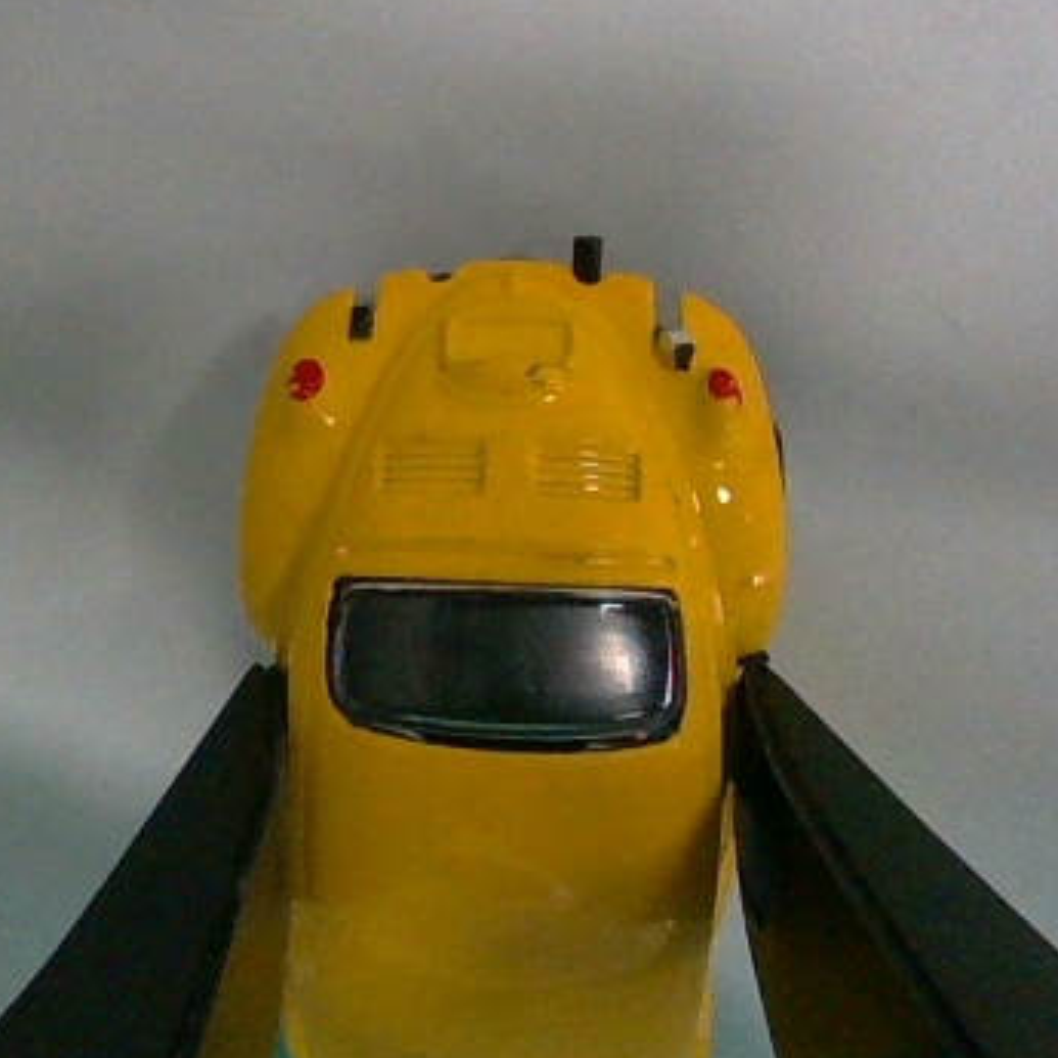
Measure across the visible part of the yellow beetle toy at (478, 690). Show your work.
Actual span ≈ 3.2 cm
Endpoints: (289, 690), (731, 690)
Span in pixels = 731 - 289 = 442 px
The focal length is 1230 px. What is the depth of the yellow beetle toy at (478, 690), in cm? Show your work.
Depth = focal length · actual span / span in pixels = 1230 · 3.2 / 442 = 8.9 cm
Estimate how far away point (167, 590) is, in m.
0.151
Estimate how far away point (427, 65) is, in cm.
11.1
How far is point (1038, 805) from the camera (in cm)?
13.3
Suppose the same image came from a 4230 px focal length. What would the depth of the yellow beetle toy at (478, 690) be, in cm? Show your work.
Depth = focal length · actual span / span in pixels = 4230 · 3.2 / 442 = 30.6 cm
